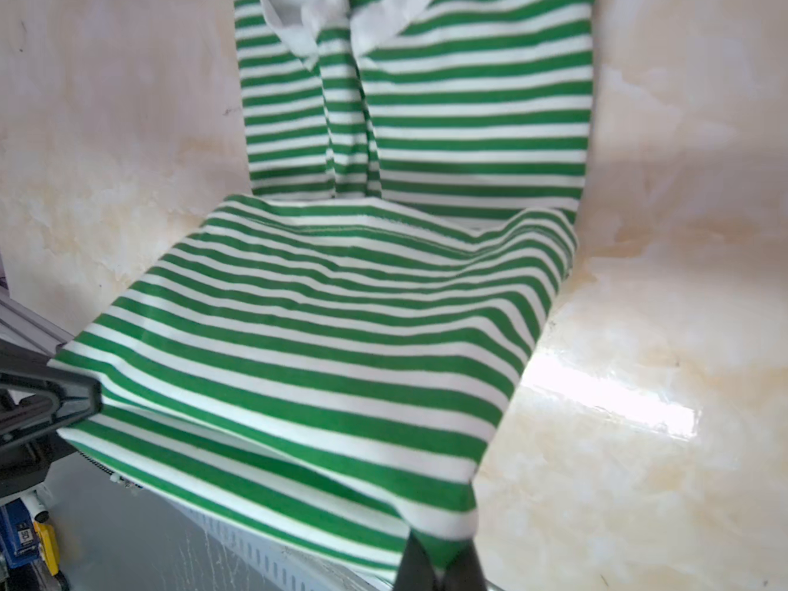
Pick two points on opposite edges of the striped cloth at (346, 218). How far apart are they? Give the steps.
Physical span ~ 19.8 cm
Endpoints: (236, 524), (421, 12)
Span in pixels = sqrt((421 - 236)**2 + (524 - 12)**2) = 544 px
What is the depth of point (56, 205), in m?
0.391
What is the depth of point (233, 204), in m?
0.206
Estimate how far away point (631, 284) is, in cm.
17.0
